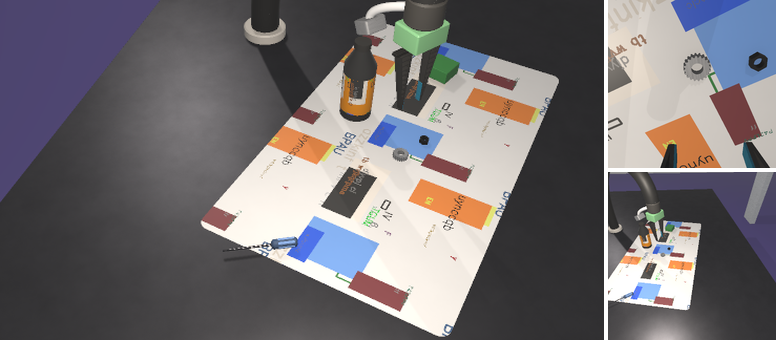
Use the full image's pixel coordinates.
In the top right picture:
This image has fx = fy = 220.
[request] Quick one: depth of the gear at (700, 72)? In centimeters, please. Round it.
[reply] Approx. 23 cm.
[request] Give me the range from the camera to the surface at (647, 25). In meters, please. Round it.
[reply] Approx. 0.21 m.
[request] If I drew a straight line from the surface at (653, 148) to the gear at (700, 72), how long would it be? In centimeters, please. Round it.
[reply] Approx. 12 cm.
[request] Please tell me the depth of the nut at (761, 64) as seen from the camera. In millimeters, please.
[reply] Approx. 228 mm.
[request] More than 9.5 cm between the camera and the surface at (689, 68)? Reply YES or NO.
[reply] YES.
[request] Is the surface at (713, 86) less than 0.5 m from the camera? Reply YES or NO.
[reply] YES.
